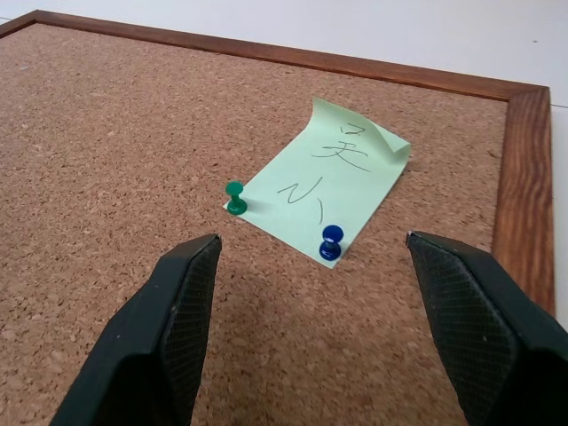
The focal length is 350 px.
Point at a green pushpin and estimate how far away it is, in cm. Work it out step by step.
Location: (237, 206)
Opposite edges: (235, 181), (237, 214)
Apparent size = sqrt((237 - 235)^2 + (214 - 181)^2) = 33 px
Real size: about 1.3 cm
Distance from the camera = focal length * real size / apparent size = 350 * 1.3 / 33 = 13.8 cm
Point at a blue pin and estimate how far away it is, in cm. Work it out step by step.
Location: (330, 248)
Opposite edges: (328, 260), (334, 225)
Apparent size = sqrt((334 - 328)^2 + (260 - 225)^2) = 36 px
Real size: about 1.2 cm
Distance from the camera = focal length * real size / apparent size = 350 * 1.2 / 36 = 11.7 cm
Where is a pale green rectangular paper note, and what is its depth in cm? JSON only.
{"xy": [332, 177], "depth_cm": 14.3}
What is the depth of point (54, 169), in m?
0.159
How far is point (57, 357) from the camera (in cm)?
10.2
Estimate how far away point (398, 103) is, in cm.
17.7
